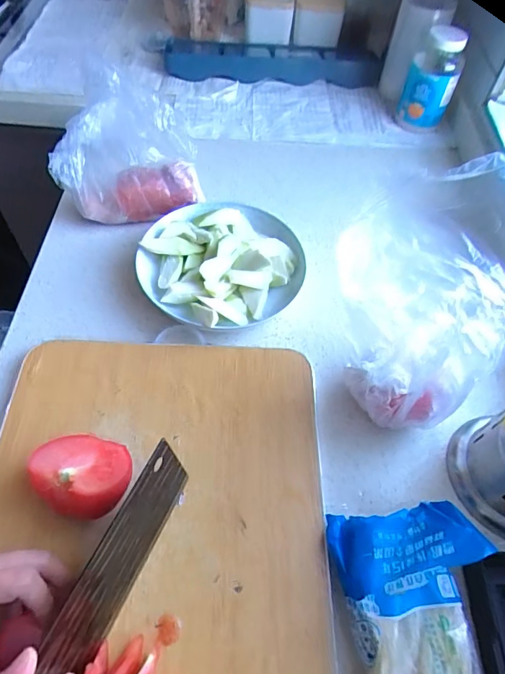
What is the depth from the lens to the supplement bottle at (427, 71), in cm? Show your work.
Opposite edges: (450, 25), (415, 130)
Actual size across the line of sight: about 17.7 cm
Size in pixels = sqrt((450 - 415)^2 + (130 - 25)^2) = 111 px
Focal length: about 450 px
Depth = focal length * actual size / size in pixels = 450 * 17.7 / 111 = 71.8 cm
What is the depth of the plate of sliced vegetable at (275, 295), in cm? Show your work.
Opposite edges: (134, 264), (306, 264)
Actual size across the line of sight: about 20.2 cm
Size in pixels = 306 - 134 = 172 px
Depth = focal length * actual size / size in pixels = 450 * 20.2 / 172 = 52.8 cm
